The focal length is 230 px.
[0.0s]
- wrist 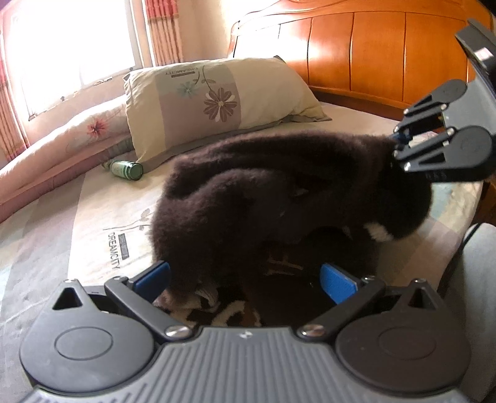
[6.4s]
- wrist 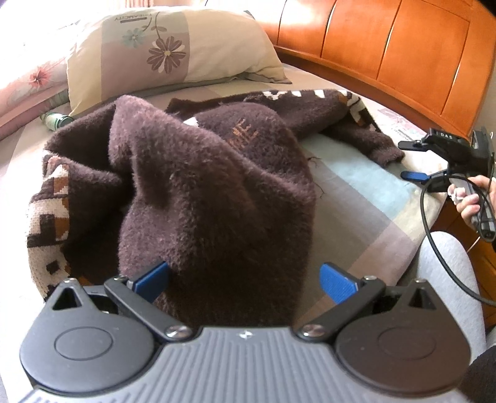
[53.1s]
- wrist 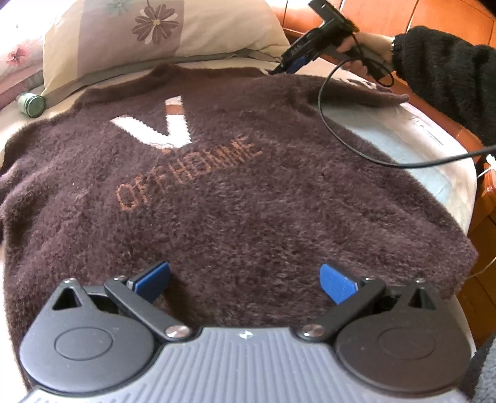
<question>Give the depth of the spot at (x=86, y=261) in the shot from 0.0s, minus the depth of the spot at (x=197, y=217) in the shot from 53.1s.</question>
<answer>15.5 cm.</answer>
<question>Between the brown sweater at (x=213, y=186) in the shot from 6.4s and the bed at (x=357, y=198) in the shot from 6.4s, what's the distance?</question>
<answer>About 24.0 cm.</answer>
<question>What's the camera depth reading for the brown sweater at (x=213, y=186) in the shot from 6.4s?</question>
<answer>About 15.6 cm.</answer>
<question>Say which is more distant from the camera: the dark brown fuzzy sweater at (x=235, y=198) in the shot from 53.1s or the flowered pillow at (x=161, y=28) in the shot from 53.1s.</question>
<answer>The flowered pillow.</answer>
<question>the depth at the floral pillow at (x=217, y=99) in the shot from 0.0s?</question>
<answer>About 61.6 cm.</answer>
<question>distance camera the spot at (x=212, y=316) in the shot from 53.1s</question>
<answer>About 12.8 cm.</answer>
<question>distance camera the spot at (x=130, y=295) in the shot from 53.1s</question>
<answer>About 7.8 cm.</answer>
